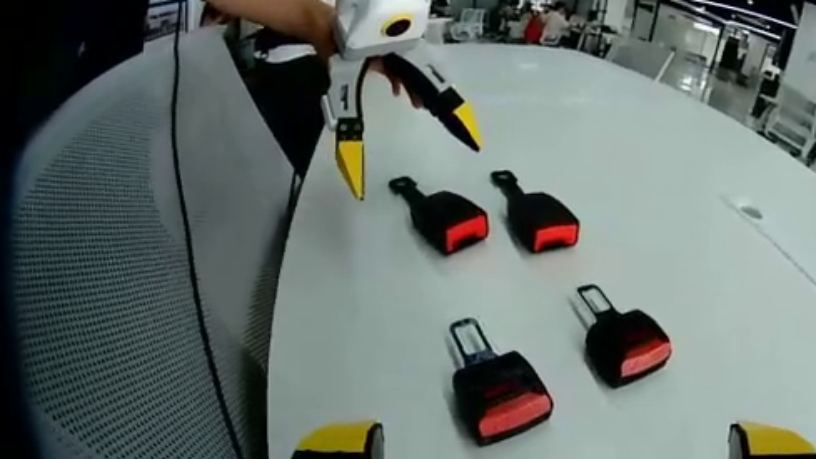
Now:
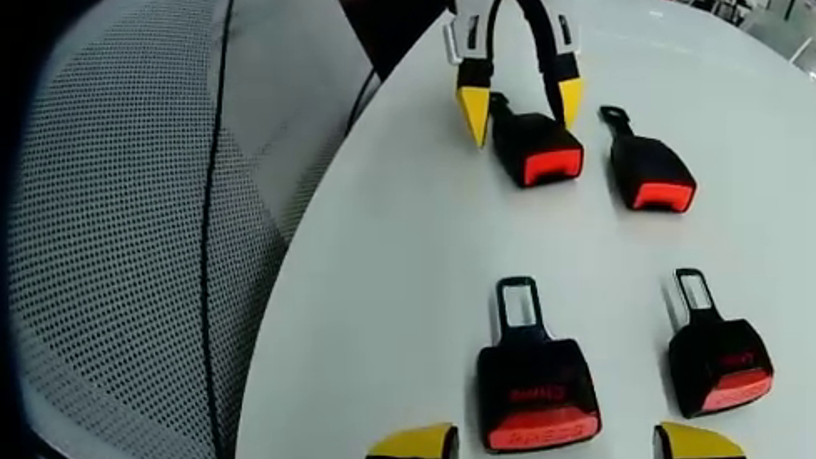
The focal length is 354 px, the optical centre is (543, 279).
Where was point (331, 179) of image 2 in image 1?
[288, 273]
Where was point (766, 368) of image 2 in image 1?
[662, 337]
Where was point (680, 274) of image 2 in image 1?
[580, 291]
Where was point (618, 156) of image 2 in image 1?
[514, 213]
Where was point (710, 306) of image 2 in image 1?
[609, 307]
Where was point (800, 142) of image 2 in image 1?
[670, 156]
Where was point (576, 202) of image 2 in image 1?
[490, 256]
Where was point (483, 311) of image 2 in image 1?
[442, 348]
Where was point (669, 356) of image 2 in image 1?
[587, 348]
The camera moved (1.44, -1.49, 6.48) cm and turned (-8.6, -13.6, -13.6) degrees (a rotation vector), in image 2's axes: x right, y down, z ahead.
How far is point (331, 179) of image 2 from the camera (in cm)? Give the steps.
Same point in image 1: (288, 273)
Lens distortion: too large to triangulate
Depth by eye: about 23.7 cm
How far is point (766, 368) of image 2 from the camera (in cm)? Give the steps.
Same point in image 1: (662, 337)
Lens distortion: too large to triangulate
Depth by eye: about 15.4 cm
